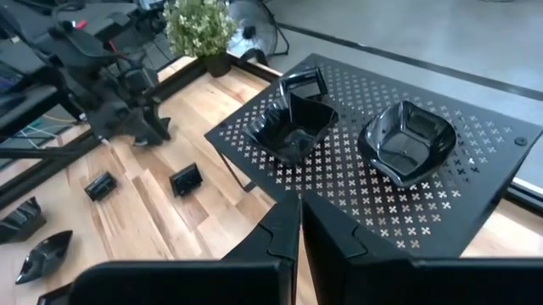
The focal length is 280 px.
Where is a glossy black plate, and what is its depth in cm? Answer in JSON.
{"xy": [408, 136], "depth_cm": 28.5}
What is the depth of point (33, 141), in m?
0.839
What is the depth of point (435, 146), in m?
0.261
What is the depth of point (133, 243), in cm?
50.1
